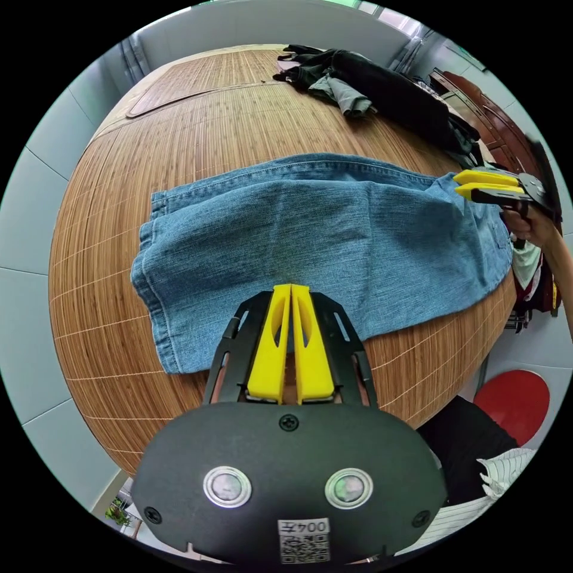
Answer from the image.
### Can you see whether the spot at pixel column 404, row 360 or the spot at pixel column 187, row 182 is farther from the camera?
Depth comparison of the spot at pixel column 404, row 360 and the spot at pixel column 187, row 182: the farther is the spot at pixel column 404, row 360.

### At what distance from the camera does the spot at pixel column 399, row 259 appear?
The spot at pixel column 399, row 259 appears at a camera distance of 25.8 centimeters.

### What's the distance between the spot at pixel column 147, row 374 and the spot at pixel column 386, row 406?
Measured point to point, the spot at pixel column 147, row 374 and the spot at pixel column 386, row 406 are 44.9 centimeters apart.

